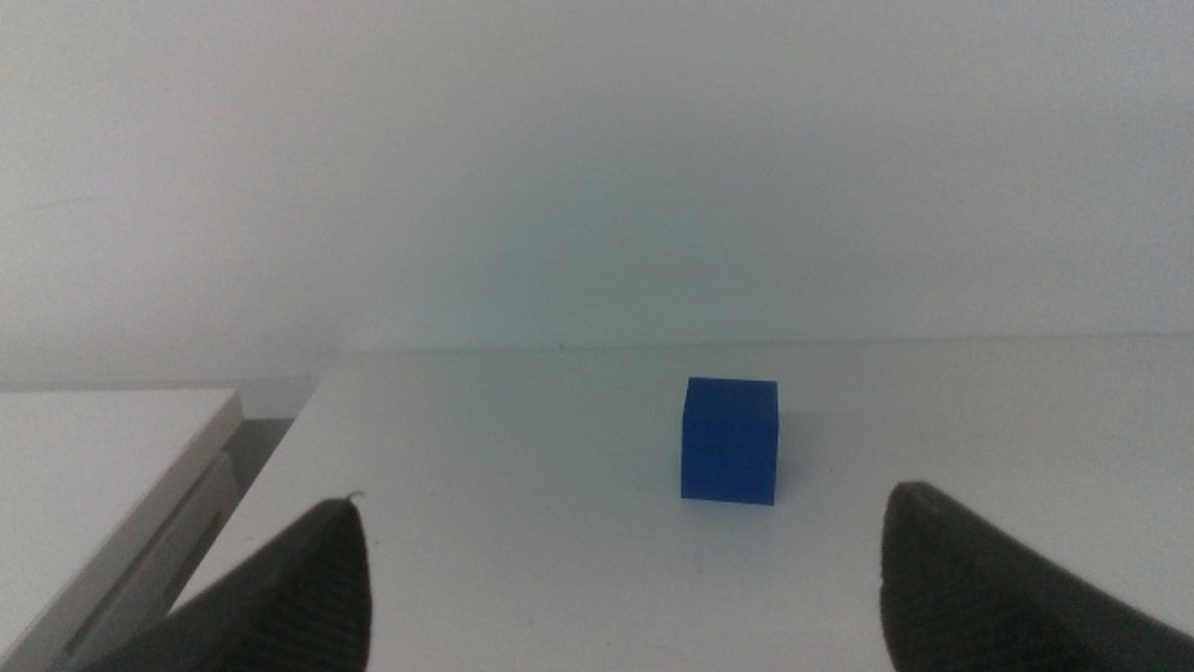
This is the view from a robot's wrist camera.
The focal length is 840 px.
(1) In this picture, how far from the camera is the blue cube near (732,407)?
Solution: 18.0 inches or so.
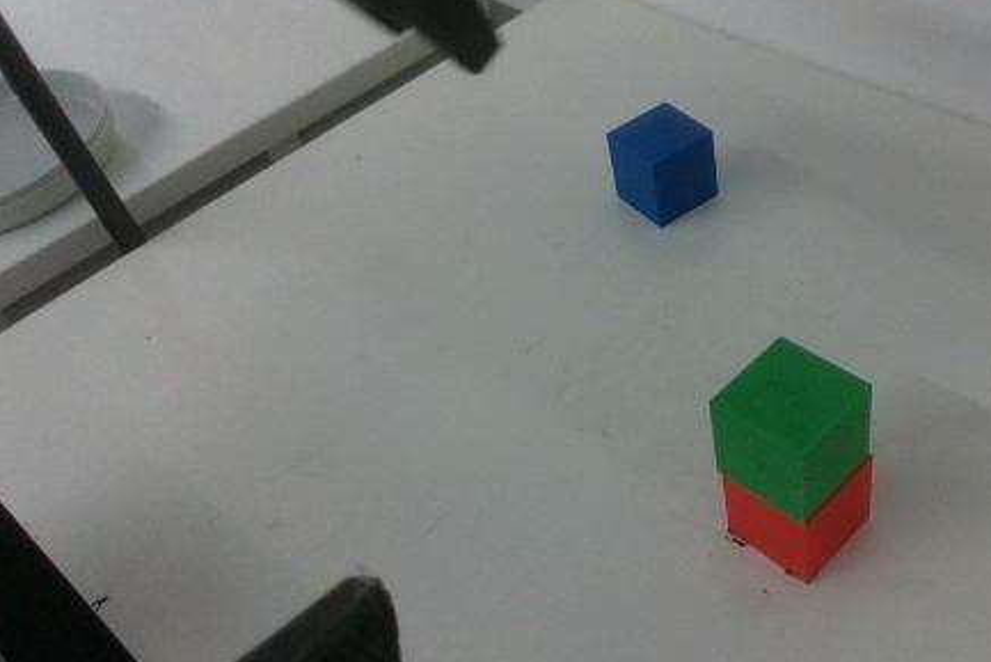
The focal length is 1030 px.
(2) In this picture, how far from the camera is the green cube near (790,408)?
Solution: 17.1 inches or so.
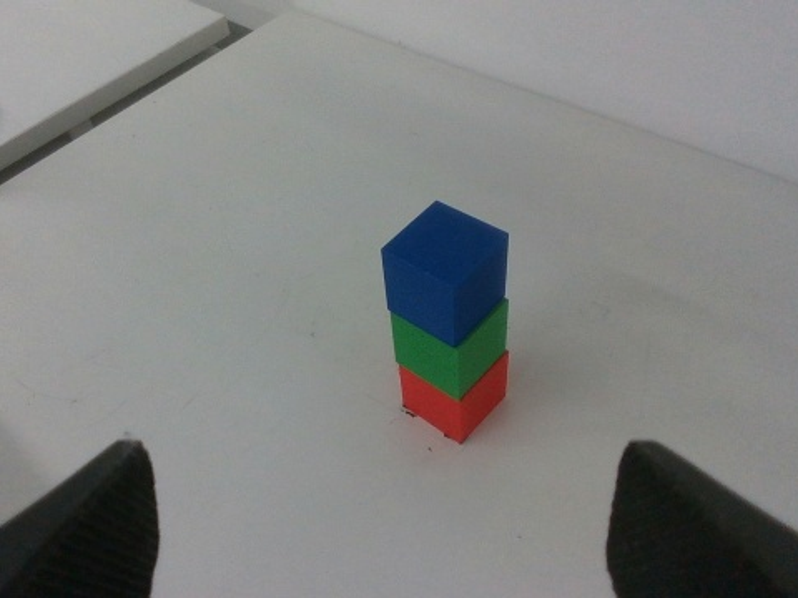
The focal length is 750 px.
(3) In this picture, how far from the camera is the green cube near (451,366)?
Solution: 16.9 inches or so.
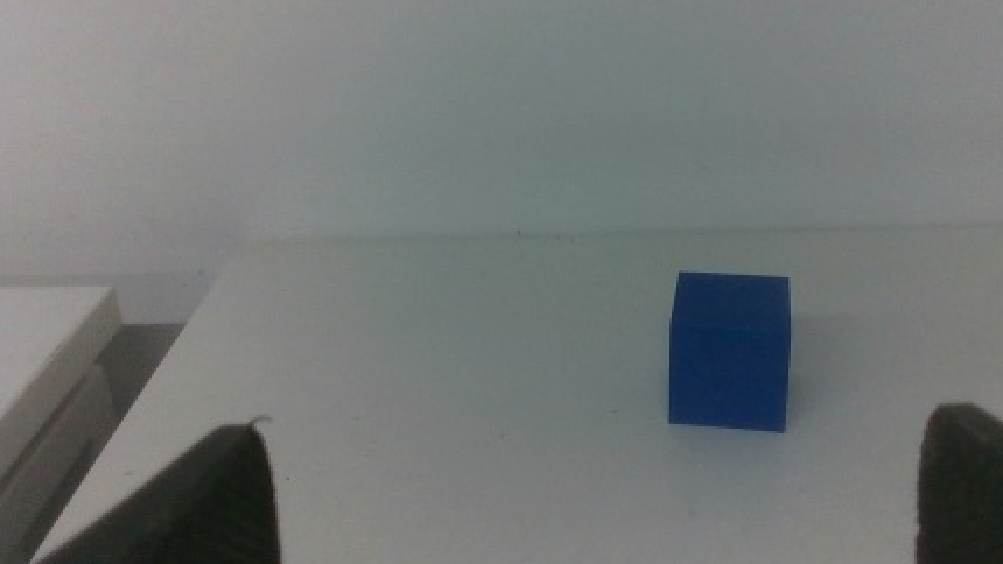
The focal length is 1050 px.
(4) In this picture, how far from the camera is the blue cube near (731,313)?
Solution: 17.8 inches or so.
